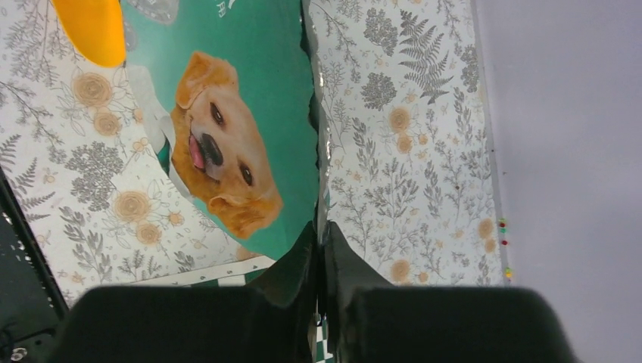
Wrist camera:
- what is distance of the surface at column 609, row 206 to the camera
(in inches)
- 19.0 inches.
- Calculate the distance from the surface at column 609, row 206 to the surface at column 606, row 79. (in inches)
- 7.3 inches or so.
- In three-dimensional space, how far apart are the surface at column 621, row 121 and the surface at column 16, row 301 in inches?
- The distance is about 31.6 inches.
